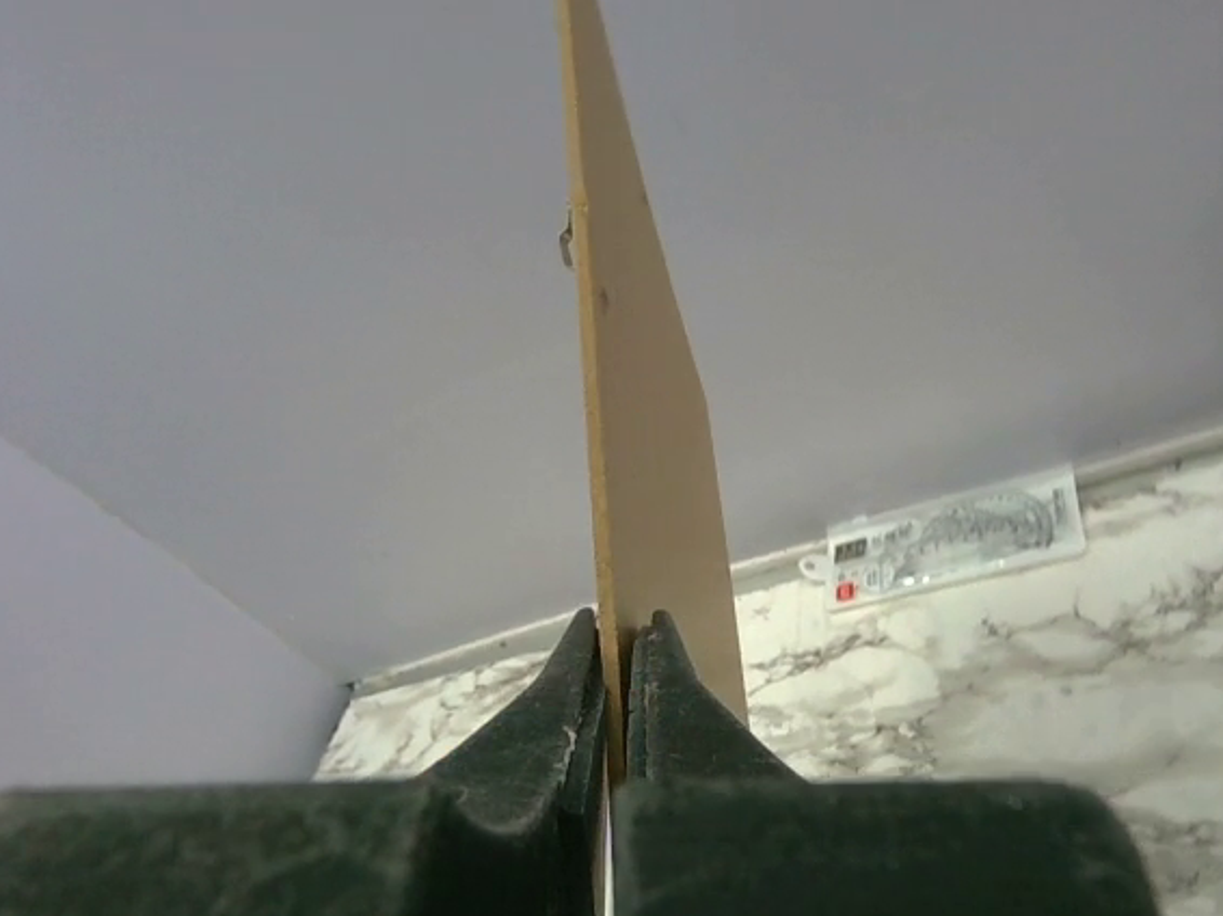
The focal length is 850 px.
> What distance is the small white tag from the camera at? Tell me briefly.
About 57.7 cm from the camera.
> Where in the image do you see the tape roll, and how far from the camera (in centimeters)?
I can't tell, because I don't see any tape roll.
